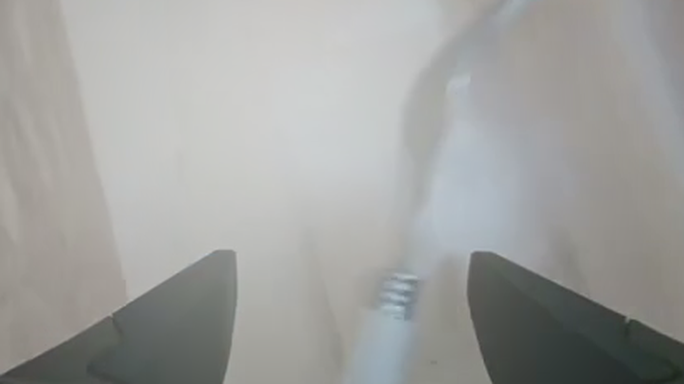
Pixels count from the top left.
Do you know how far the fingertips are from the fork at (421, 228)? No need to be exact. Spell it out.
two centimetres

